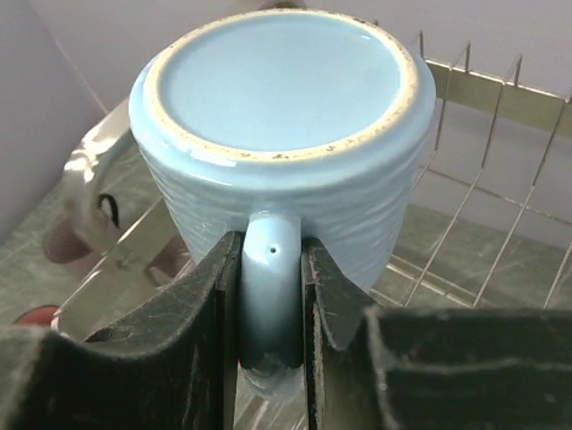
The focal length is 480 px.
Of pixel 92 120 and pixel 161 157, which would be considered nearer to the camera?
pixel 161 157

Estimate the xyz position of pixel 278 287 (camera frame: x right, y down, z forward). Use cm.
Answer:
(-0.2, 1.8, 12.3)

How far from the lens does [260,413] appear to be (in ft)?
1.777

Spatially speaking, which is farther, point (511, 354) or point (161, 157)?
point (161, 157)

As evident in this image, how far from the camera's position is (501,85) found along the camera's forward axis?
272 mm

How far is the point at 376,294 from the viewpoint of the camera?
1.977 ft

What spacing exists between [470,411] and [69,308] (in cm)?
24.2

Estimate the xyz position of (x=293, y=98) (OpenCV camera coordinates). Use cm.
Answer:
(0.2, -3.8, 15.4)

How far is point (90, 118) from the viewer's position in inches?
34.75

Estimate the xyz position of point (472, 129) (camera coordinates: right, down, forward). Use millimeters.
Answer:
(203, -94, 516)

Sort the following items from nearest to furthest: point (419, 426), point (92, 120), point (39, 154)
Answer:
point (419, 426) < point (39, 154) < point (92, 120)

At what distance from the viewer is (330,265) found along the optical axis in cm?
11.7

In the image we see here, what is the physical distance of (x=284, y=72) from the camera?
6.43 inches

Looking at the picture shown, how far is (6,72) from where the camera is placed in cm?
72.2

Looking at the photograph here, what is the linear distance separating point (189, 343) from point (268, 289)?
53 mm

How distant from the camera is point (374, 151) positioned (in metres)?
0.135

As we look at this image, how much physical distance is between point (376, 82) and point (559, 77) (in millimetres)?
325

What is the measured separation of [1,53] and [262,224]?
2.459 ft

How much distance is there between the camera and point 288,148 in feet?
0.455

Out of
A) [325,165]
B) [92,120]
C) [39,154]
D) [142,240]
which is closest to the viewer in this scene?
[325,165]

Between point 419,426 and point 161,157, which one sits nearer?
point 419,426

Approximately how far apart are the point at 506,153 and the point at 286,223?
0.466 m

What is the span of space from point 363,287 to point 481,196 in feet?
1.556
